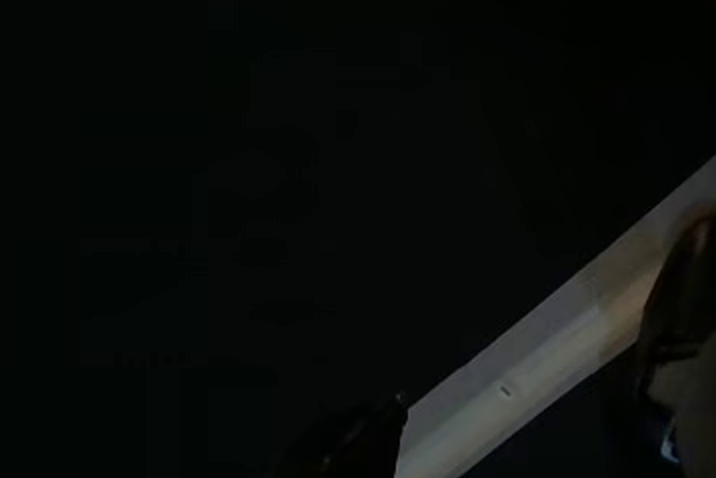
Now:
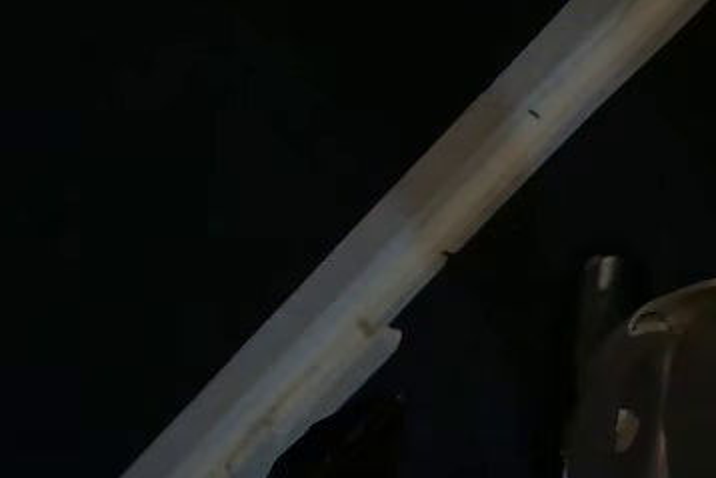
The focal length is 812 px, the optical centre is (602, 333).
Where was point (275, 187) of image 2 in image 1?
[229, 421]
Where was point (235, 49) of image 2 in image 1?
[213, 291]
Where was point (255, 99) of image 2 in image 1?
[224, 338]
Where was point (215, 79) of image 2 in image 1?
[190, 316]
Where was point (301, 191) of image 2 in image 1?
[254, 428]
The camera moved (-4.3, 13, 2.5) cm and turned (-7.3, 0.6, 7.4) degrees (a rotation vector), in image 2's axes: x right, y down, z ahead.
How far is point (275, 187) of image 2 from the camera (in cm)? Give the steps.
Match in image 1: (229, 421)
Lens distortion: small
With the camera's turn undone = (229, 421) rotated by (7.3, -0.6, -7.4) degrees = (230, 365)
Disparity in y = 365 - 187 = 178 px
Pixels from centre = 365 - 333 = 32 px
Depth = (focal length · move down - pixels from centre · move ahead) / disparity = (812 · 13 - 32 · 2.5) / 178 = (10556 - 80) / 178 = 10476 / 178 = 58.9 cm
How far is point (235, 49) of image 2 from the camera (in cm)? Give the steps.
Match in image 1: (213, 291)
Lens distortion: small
With the camera's turn undone = (213, 291) rotated by (7.3, -0.6, -7.4) degrees = (189, 238)
Disparity in y = 238 - 49 = 189 px
Pixels from centre = 238 - 333 = -95 px
Depth = (focal length · move down - pixels from centre · move ahead) / disparity = (812 · 13 - (-95) · 2.5) / 189 = (10556 - (-237.5)) / 189 = 10793.5 / 189 = 57.1 cm
